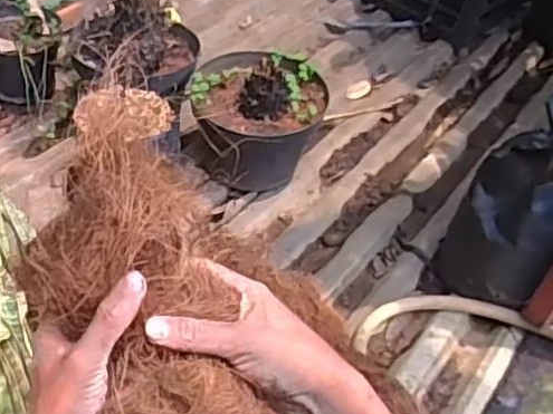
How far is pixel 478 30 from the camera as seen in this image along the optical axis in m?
1.556

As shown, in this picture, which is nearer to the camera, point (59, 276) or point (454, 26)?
point (59, 276)

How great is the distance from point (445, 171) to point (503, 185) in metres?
0.347

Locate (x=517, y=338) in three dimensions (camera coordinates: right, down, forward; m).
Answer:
(0.323, 0.180, 0.993)

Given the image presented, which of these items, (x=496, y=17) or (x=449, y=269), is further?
(x=496, y=17)

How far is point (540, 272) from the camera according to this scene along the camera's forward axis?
945 millimetres

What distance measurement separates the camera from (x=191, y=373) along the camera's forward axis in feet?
1.413

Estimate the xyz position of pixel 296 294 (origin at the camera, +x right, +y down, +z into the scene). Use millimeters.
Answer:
(21, 104, 834)

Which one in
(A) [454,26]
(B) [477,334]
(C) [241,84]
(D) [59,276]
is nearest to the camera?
(D) [59,276]

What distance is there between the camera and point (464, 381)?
3.096ft

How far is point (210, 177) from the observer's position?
110.3cm

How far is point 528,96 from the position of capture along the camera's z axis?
4.860ft

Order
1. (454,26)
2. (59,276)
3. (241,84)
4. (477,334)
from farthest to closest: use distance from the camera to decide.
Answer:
(454,26), (241,84), (477,334), (59,276)

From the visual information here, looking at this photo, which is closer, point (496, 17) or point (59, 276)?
point (59, 276)

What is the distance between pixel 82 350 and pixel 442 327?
701 mm

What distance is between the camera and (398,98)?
1412 millimetres

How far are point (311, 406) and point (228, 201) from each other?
664mm

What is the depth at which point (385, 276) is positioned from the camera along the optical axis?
105.1 centimetres

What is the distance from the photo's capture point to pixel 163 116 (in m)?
0.997

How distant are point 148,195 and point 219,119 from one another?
634 millimetres

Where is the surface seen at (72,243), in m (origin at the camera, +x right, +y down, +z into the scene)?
(-0.120, 0.022, 0.393)

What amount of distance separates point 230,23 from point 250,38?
0.062m

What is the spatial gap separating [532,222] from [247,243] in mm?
353
